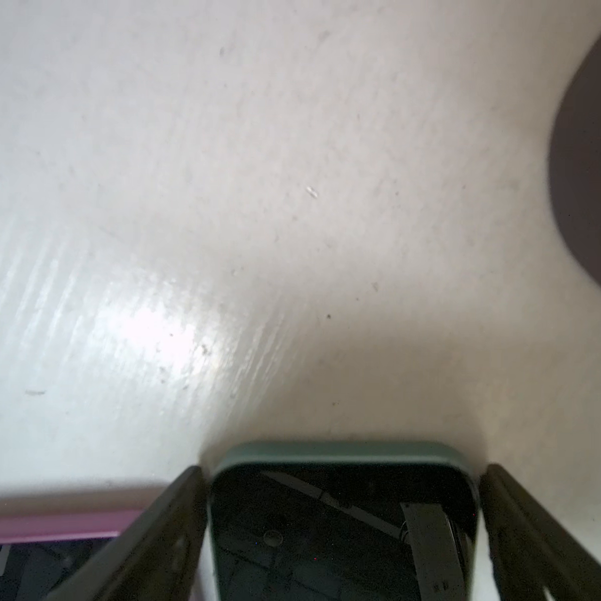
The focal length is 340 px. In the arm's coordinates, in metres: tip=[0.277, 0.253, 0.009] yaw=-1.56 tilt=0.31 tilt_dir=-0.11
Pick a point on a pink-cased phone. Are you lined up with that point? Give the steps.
Pink-cased phone: at (24, 546)
Going straight down, the gripper lands at: (340, 488)
Offset right in the picture ≈ -0.084 m
Offset up in the picture ≈ -0.010 m
Picture right, in the arm's axes = (cos(yaw), sin(yaw)) = (cos(-1.56), sin(-1.56)) = (0.011, -1.000)
Picture up, in the arm's axes = (-sin(yaw), cos(yaw)) = (1.000, 0.011)
Move = offset right × picture right + offset up × picture up = -0.084 × (0.011, -1.000) + (-0.010) × (1.000, 0.011) = (-0.011, 0.084) m
Target = tip + move = (0.277, 0.253) + (-0.011, 0.084) = (0.266, 0.337) m
Length of the move = √((-0.011)² + 0.084²) = 0.085 m
Lined up (within 0.02 m)? 0.085 ≥ 0.02, so no
